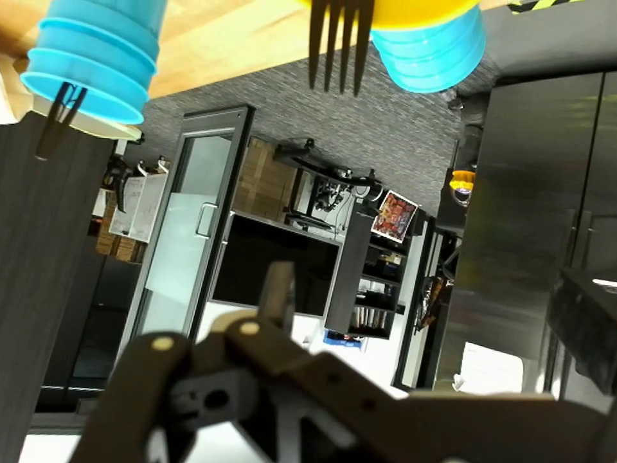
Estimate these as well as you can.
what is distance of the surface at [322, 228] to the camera About 4.421 m.
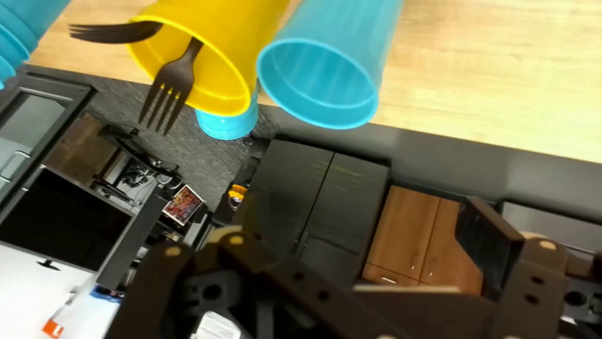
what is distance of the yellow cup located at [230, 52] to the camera About 0.204 m.
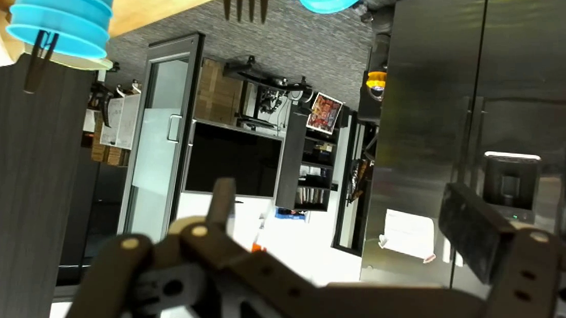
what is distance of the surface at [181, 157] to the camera About 3.426 m.
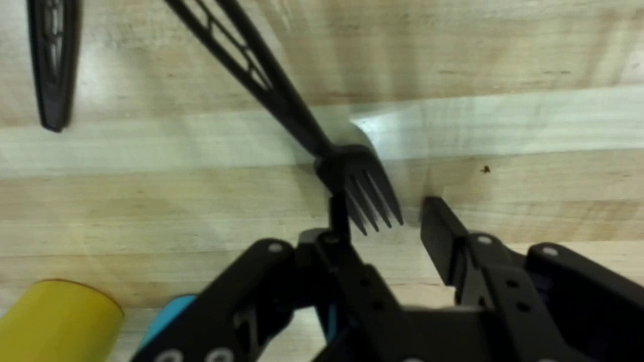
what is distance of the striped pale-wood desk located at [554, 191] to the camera About 0.161 m.
